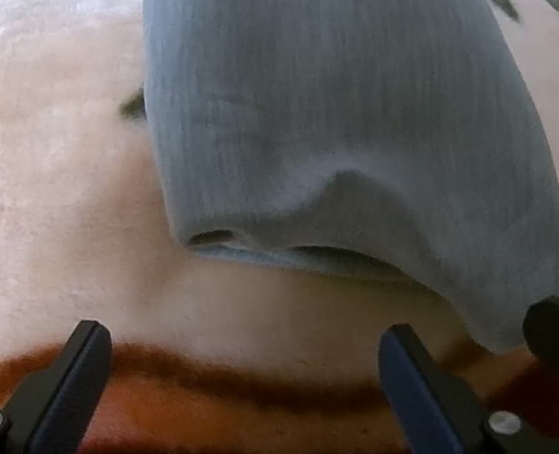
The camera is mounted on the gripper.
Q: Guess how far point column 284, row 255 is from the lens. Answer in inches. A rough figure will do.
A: Depth: 6 inches.
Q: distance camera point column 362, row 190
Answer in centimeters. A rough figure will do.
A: Roughly 13 centimeters from the viewpoint.
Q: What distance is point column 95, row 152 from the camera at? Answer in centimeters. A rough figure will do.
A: The depth is 16 centimeters.
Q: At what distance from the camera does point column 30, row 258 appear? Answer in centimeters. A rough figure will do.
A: I'd estimate 14 centimeters.
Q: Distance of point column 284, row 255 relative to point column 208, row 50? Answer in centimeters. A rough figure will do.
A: It comes to 7 centimeters.
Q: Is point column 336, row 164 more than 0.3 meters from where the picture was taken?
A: no
